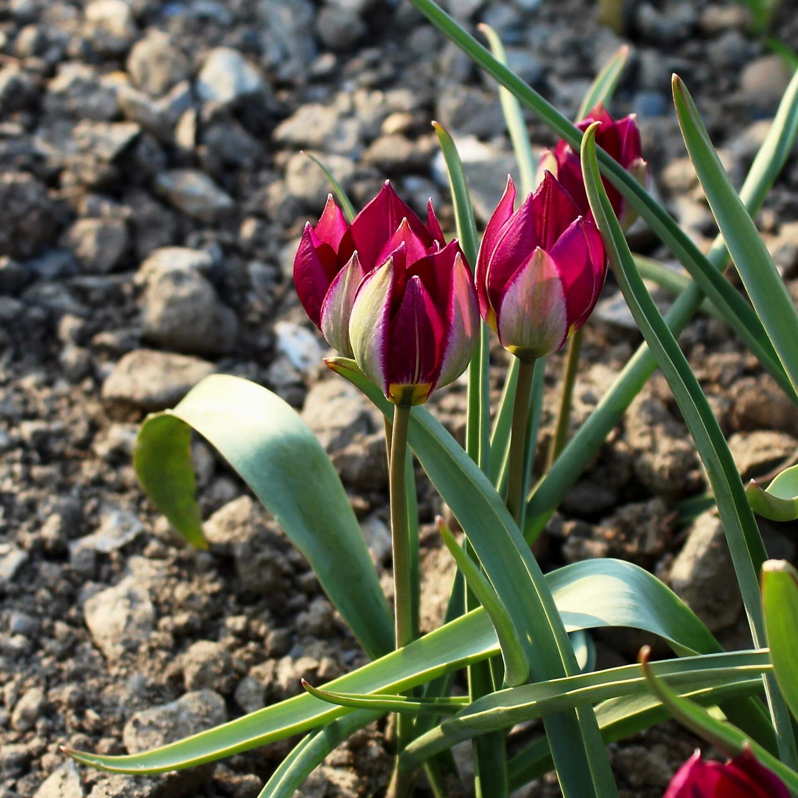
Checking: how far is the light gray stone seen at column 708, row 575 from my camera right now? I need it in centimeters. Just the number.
40.4
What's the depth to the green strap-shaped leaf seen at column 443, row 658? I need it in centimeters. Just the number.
31.3
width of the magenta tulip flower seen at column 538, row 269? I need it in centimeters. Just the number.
2.6
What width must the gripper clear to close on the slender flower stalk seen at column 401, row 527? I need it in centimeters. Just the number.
0.4
